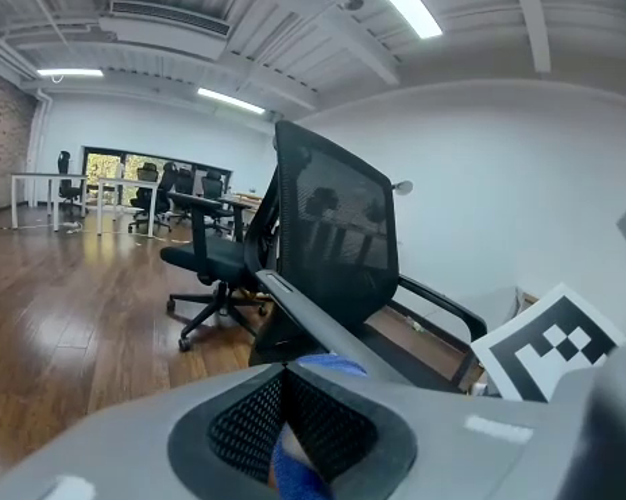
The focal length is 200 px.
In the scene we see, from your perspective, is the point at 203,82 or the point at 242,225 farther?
the point at 203,82

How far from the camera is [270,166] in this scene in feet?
15.354

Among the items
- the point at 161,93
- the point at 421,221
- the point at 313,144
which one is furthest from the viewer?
the point at 161,93

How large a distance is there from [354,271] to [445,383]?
0.434 m

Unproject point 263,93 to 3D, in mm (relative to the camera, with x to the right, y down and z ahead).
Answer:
(-878, -3174, 3508)

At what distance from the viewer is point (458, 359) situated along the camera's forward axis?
1477 mm

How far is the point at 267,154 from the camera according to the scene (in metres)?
4.814

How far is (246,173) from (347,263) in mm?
4943

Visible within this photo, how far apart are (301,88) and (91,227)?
408.4cm

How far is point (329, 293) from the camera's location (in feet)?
1.622

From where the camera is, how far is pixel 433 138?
6.565 ft

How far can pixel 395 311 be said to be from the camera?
7.192 feet

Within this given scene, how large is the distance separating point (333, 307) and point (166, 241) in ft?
8.757

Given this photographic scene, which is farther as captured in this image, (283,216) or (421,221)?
(421,221)

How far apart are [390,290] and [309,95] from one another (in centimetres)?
389.9

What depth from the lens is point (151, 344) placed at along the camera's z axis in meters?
0.744

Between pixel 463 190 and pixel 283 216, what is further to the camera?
pixel 463 190

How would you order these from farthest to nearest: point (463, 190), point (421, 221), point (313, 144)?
point (421, 221), point (463, 190), point (313, 144)

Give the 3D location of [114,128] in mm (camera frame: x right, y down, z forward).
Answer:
(-3904, -2629, 2667)

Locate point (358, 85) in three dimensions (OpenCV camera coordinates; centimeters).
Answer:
(75.3, -248.5, 267.8)

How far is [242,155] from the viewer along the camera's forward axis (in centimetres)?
452.4

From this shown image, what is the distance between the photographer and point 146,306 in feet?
3.233

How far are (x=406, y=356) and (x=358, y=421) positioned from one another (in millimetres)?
644
